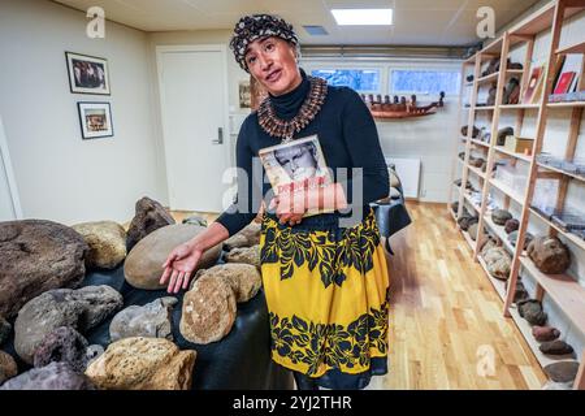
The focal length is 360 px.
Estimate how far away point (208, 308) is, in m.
0.915
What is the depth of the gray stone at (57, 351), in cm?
74.9
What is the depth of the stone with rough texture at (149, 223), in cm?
140.1
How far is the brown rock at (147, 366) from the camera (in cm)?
69.5
